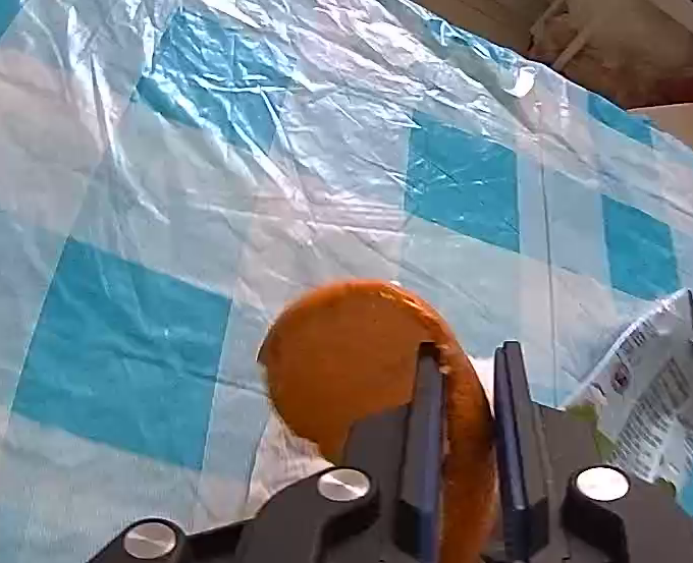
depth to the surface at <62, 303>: 16.8 centimetres
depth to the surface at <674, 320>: 20.5 centimetres
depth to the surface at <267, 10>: 25.2 centimetres
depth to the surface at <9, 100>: 18.2 centimetres
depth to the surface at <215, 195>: 20.5 centimetres
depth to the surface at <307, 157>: 22.9 centimetres
